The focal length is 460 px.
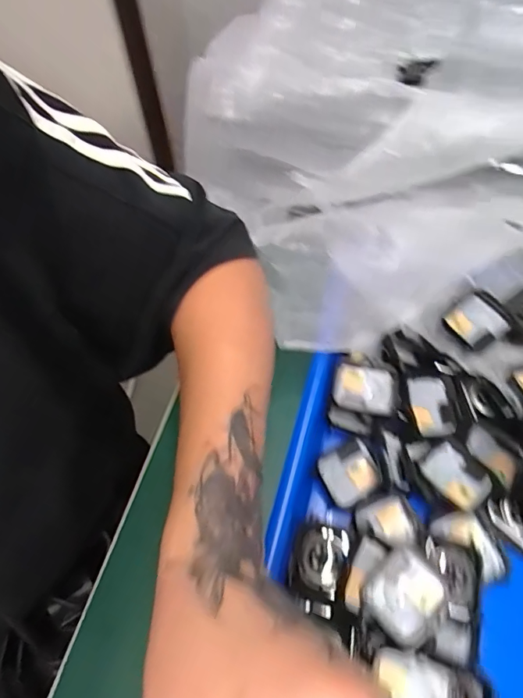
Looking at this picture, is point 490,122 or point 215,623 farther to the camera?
point 490,122

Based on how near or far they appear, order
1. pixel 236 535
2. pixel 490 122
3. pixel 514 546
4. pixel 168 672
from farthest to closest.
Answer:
1. pixel 490 122
2. pixel 514 546
3. pixel 236 535
4. pixel 168 672

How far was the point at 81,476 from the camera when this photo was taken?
315mm

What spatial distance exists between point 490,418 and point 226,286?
0.19 metres

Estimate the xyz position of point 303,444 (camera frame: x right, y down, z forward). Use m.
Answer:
(0.028, 0.063, 0.301)

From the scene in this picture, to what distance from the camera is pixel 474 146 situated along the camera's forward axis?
0.32m

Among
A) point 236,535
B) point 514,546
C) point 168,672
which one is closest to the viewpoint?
point 168,672

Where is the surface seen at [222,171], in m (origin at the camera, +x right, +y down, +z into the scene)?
(-0.033, -0.150, 0.384)

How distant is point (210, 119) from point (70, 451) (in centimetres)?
26.1

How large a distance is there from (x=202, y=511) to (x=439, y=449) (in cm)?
17.7

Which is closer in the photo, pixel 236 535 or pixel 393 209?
pixel 236 535

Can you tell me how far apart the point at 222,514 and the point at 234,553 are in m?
0.02

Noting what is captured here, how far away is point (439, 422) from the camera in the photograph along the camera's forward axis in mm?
308

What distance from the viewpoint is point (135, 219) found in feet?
0.89

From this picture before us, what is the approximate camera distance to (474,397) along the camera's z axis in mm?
303

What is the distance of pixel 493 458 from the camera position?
286 mm

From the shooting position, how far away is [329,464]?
300mm

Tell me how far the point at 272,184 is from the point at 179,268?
14.5 cm

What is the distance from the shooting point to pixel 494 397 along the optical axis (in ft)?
0.97

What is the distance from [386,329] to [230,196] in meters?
0.18

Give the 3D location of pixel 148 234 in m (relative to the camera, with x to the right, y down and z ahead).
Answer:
(-0.068, -0.069, 0.273)

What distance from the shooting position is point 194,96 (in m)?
0.34
